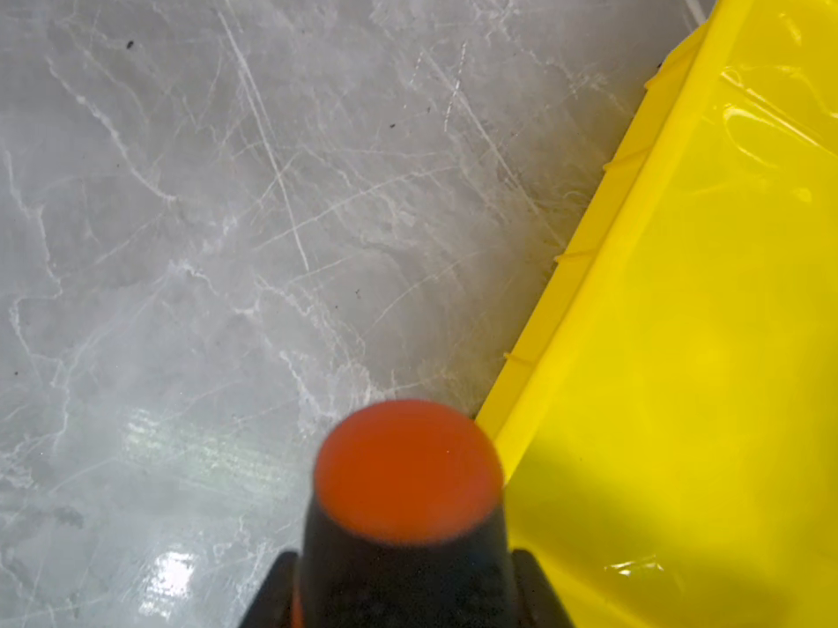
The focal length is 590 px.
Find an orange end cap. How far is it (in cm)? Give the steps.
Location: (405, 464)
Opposite edges: (315, 472), (501, 472)
Size in the image = 501 − 315 = 186 px
Physical size ≈ 2.1 cm
Depth = focal length × physical size / size in the image = 590 × 2.1 / 186 = 6.7 cm
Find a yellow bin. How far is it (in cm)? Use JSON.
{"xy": [793, 402], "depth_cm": 26.9}
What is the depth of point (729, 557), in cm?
26.1
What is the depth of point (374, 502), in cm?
6.3
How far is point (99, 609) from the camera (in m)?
0.249
